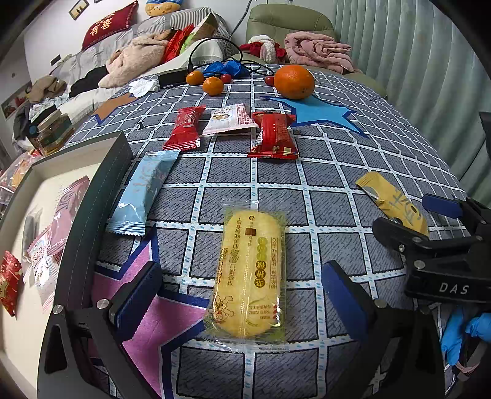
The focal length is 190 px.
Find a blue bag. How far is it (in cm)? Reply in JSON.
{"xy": [225, 68], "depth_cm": 33.0}
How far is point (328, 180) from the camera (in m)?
0.155
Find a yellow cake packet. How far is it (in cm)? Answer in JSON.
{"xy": [248, 273], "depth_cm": 9.8}
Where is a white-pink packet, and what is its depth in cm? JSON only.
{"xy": [232, 118], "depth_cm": 18.6}
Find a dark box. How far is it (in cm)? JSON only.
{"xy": [101, 190], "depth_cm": 12.5}
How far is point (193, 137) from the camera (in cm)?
17.3
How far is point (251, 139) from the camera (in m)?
0.190
